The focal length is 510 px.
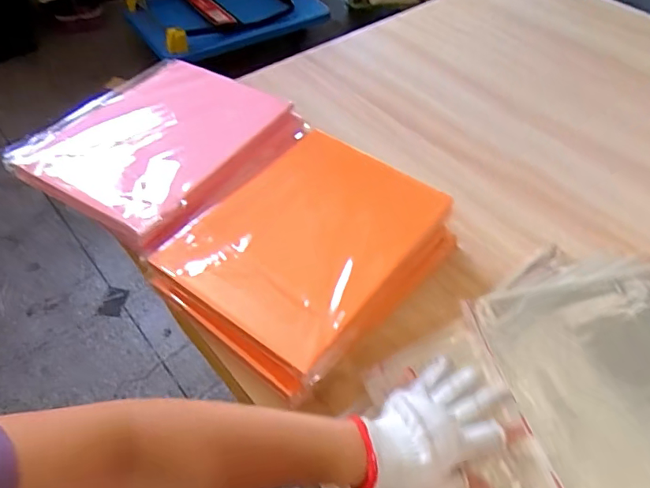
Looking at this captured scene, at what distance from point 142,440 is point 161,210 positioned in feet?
0.862

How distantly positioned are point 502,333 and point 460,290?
0.303 ft

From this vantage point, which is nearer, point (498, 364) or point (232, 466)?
point (232, 466)

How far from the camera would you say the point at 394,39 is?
0.891m

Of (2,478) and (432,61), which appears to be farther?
(432,61)

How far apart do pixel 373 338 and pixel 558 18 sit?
2.002 ft

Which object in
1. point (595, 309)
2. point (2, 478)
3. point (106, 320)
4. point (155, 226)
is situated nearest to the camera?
point (2, 478)

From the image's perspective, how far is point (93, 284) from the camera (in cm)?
147.6

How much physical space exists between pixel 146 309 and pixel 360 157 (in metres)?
1.029

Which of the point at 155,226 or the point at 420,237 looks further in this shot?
the point at 420,237

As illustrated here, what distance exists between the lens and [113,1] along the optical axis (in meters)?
2.049

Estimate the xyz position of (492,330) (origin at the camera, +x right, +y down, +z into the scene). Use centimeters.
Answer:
(18.9, 9.8, 57.8)

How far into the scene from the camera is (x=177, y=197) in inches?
22.10

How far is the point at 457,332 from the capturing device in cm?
57.1

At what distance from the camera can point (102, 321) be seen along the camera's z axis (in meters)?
1.429

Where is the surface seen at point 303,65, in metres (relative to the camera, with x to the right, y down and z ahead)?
(-0.038, -0.308, 0.872)

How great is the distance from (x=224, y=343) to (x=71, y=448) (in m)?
0.203

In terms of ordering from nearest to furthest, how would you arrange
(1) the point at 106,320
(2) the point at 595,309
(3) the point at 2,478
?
1. (3) the point at 2,478
2. (2) the point at 595,309
3. (1) the point at 106,320

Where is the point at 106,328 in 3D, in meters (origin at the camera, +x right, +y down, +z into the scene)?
(-0.622, 0.241, 1.422)

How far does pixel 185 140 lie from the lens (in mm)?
637

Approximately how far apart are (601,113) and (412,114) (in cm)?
29.5

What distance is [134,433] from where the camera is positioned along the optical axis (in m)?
0.359

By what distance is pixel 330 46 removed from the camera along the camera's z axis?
91.6 cm
